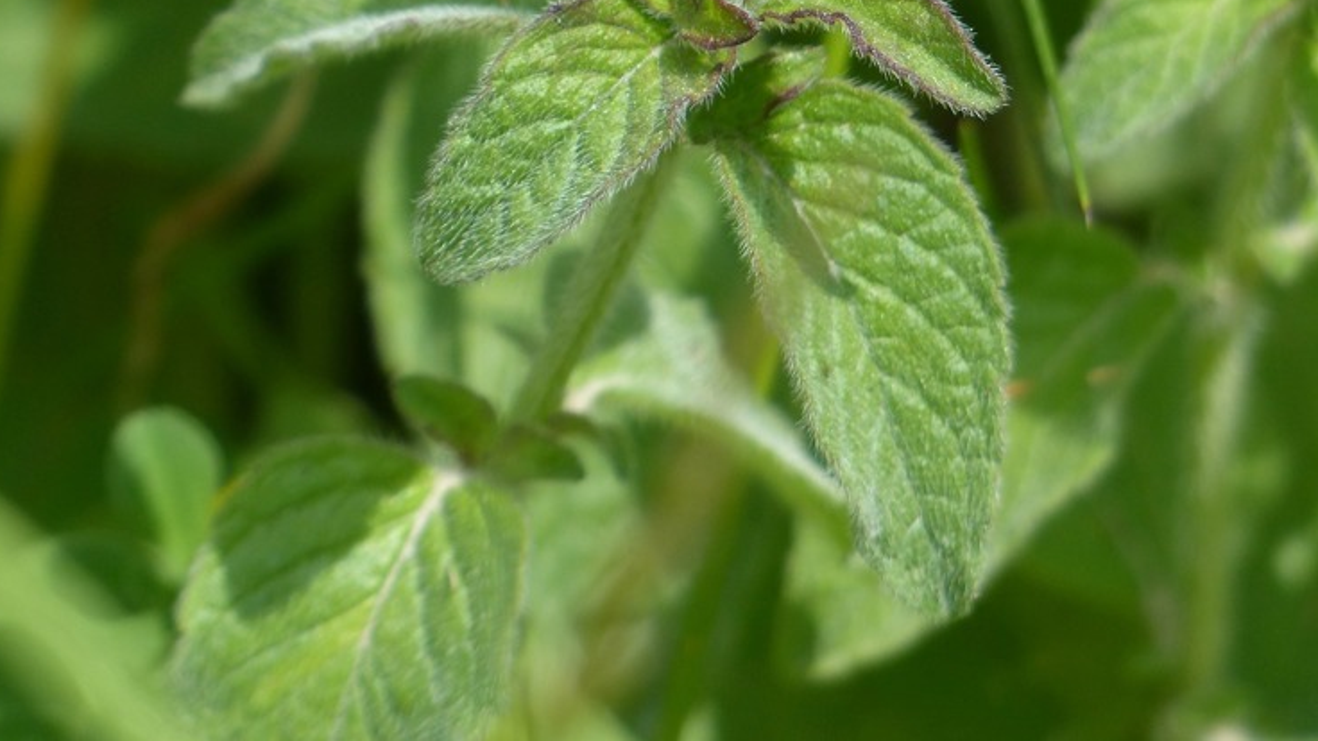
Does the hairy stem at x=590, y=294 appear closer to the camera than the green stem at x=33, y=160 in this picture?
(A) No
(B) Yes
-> B
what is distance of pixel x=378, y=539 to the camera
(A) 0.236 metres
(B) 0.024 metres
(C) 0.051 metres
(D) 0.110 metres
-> A
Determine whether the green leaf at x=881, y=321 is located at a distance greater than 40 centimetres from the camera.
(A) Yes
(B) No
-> B
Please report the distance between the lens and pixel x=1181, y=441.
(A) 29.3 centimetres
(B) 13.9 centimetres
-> A
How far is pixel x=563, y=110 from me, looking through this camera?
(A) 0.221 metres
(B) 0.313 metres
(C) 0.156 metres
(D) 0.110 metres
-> A
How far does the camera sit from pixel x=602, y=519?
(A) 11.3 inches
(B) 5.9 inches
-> A
